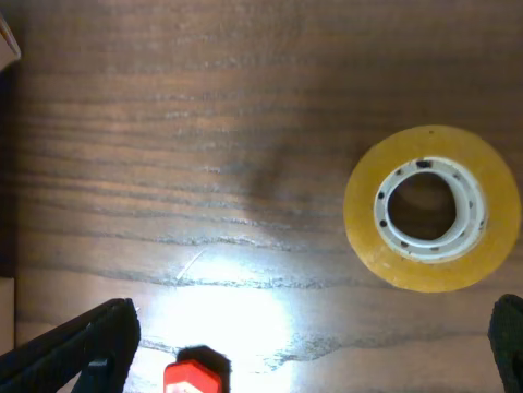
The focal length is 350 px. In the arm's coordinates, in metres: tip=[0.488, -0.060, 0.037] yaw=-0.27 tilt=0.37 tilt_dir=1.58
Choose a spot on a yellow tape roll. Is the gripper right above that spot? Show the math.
Yellow tape roll: at (439, 265)
Where the gripper would land: (316, 273)
Gap right in the picture ≈ 0.043 m
Gap up in the picture ≈ 0.010 m
Picture right, in the arm's axes = (cos(yaw), sin(yaw)) = (cos(-0.27), sin(-0.27)) = (0.964, -0.267)
Picture up, in the arm's axes = (-sin(yaw), cos(yaw)) = (0.267, 0.964)
Move = gap right × picture right + gap up × picture up = 0.043 × (0.964, -0.267) + 0.010 × (0.267, 0.964) = (0.044, -0.002) m
Goal = tip + move = (0.488, -0.060) + (0.044, -0.002) = (0.532, -0.062) m
Length of the move = √(0.044² + (-0.002)²) = 0.044 m
Lined up (within 0.02 m)? 0.044 ≥ 0.02, so no
